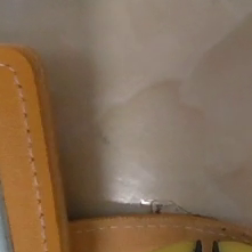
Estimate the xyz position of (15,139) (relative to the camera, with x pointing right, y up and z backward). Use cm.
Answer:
(-2.1, -0.2, -9.0)

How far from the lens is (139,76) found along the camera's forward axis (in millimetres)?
94

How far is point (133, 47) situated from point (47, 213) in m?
0.037

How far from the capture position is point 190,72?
90 mm

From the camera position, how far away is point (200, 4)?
3.36 inches

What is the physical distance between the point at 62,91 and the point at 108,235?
1.32 inches

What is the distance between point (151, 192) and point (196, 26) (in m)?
0.038

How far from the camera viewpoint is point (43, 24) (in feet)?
0.316

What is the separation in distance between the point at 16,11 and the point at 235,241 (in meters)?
0.067

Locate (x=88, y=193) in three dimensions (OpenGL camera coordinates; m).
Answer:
(-0.008, -0.015, -0.107)

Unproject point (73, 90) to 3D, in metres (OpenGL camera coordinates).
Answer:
(-0.011, 0.008, -0.099)

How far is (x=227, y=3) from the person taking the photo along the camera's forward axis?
0.084 metres

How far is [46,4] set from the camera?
0.311 feet

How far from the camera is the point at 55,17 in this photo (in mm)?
95

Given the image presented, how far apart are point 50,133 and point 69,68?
1.6 cm

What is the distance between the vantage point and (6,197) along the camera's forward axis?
9.5cm

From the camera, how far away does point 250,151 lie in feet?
0.302
